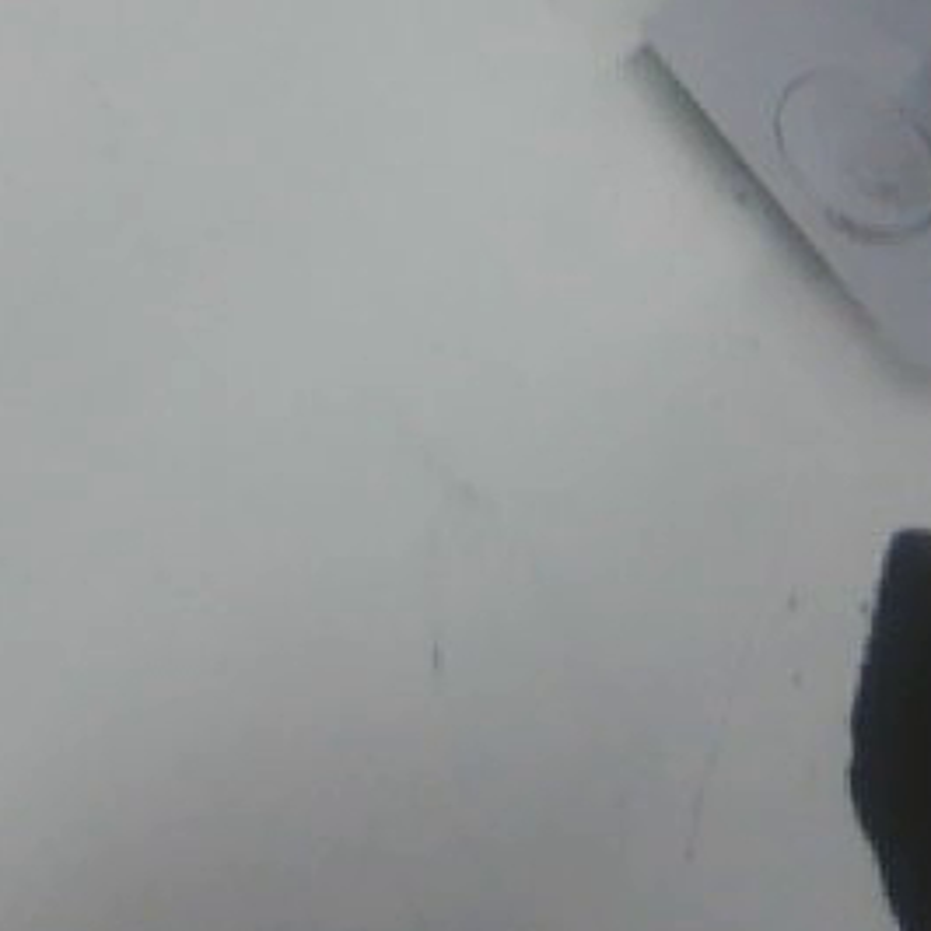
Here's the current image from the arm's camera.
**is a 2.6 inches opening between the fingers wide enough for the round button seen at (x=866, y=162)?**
Yep

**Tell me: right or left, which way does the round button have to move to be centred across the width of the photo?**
Left

